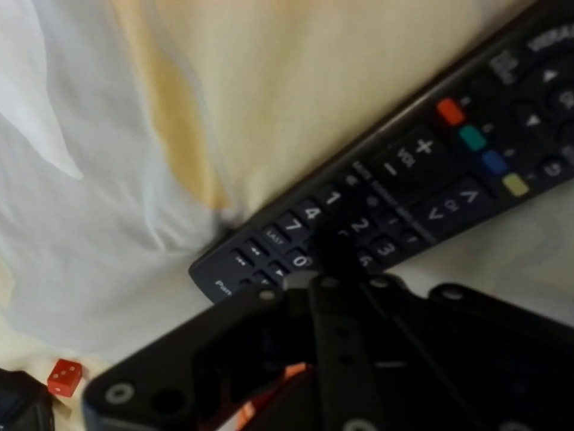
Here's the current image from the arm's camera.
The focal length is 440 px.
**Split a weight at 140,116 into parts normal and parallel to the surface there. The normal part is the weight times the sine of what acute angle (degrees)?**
Approx. 90°

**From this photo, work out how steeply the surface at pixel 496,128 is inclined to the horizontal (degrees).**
Approx. 11°

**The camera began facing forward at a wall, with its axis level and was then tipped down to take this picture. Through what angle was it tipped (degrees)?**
Approx. 60°

